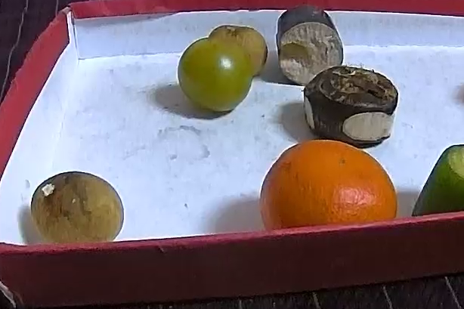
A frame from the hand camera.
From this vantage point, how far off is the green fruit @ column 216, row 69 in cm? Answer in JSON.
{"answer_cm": 24.2}

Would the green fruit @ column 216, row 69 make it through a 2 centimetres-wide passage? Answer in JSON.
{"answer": false}

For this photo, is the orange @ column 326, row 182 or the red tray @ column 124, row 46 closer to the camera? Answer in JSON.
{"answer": "orange"}

